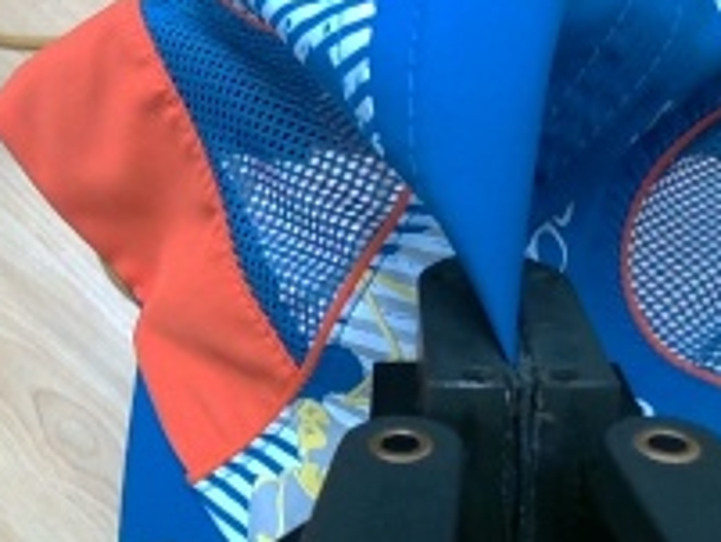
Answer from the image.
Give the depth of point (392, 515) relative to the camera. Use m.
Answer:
0.061 meters
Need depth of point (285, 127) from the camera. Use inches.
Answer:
5.6 inches
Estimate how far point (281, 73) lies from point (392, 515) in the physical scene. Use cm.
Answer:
9.9 centimeters
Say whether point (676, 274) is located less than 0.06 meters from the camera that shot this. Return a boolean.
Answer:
false
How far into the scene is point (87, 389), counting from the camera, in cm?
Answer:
37.4 centimeters
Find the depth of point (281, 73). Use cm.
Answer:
14.2 centimeters
